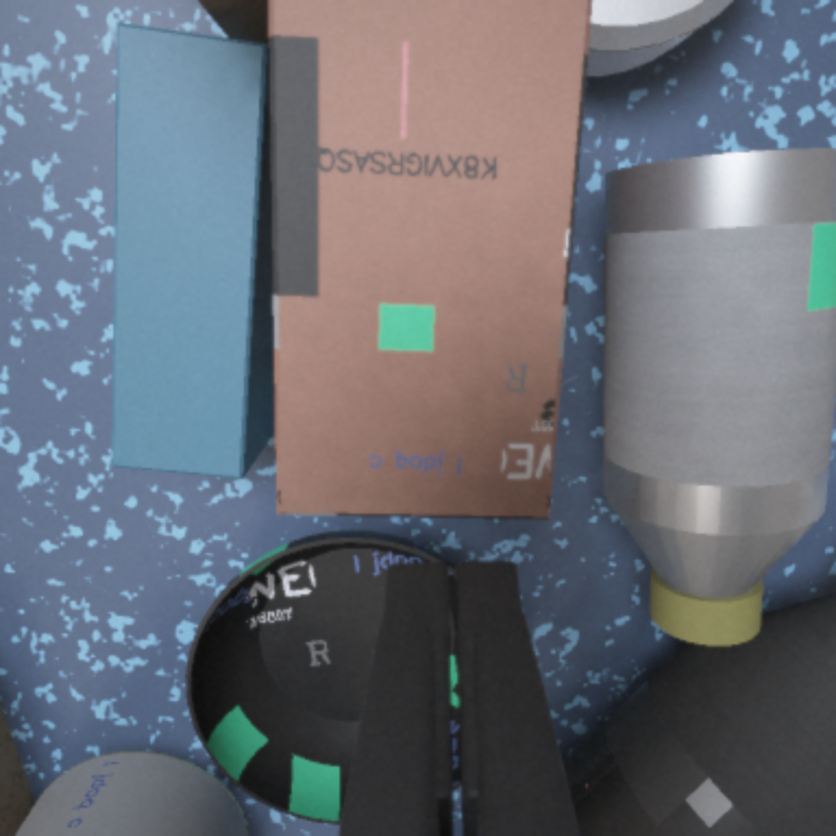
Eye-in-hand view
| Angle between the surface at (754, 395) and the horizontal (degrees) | 6 deg |
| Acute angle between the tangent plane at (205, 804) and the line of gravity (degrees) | 0 deg |
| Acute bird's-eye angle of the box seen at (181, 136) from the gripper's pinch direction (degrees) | 82 deg |
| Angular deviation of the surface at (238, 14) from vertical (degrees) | 0 deg |
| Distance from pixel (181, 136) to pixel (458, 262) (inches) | 3.4 in |
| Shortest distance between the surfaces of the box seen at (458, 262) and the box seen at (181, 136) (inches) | 0.5 in |
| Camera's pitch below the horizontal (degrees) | 76 deg |
